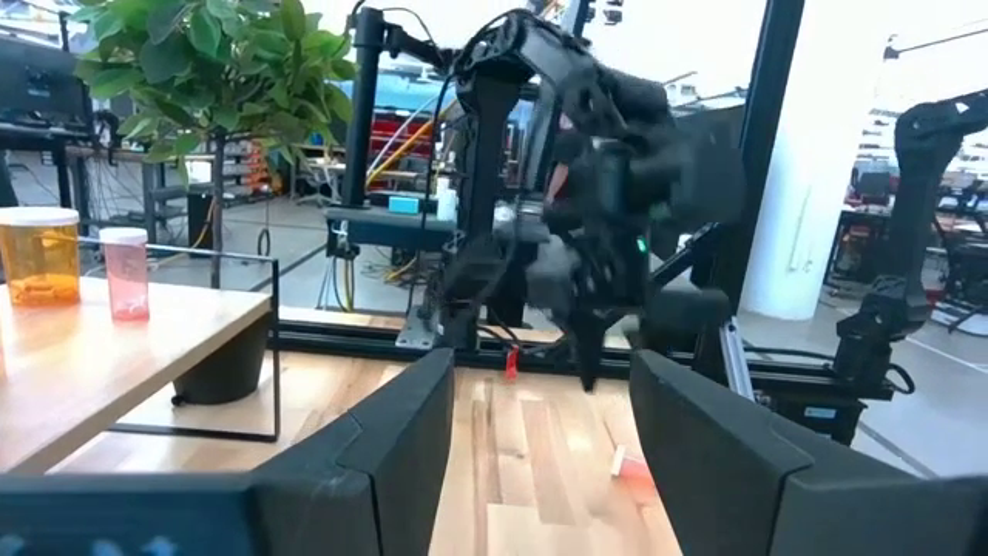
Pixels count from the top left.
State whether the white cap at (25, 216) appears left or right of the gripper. left
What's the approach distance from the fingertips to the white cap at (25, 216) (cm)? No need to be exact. 24 cm
